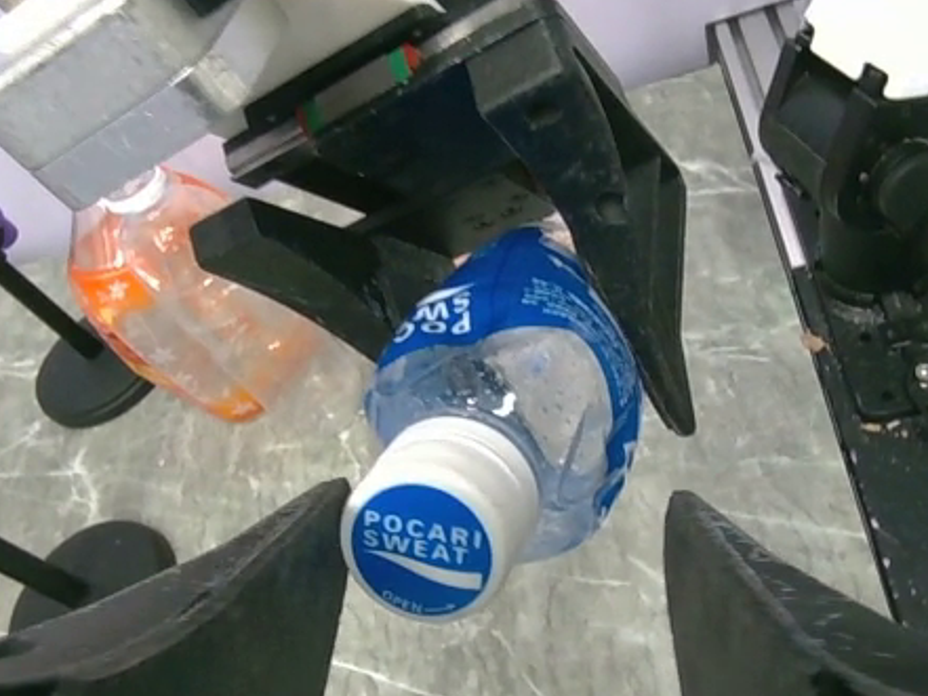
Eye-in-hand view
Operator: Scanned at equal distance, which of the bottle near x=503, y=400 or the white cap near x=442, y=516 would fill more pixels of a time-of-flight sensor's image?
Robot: The bottle.
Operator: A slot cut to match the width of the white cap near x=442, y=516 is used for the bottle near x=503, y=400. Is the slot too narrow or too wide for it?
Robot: Too narrow.
